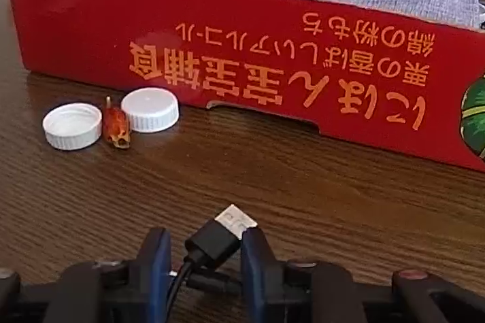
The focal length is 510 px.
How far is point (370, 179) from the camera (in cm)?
21.9
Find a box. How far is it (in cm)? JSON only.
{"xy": [462, 97], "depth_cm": 20.3}
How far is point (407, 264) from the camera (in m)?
0.18
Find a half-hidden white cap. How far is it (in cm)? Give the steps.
Location: (149, 109)
Edge pixels: (126, 115), (177, 103)
Apparent size = √((177 − 126)² + (115 − 103)²) = 52 px
Actual size ≈ 2.7 cm
Distance = focal length × actual size / apparent size = 510 × 2.7 / 52 = 26.5 cm
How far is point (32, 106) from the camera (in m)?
0.28
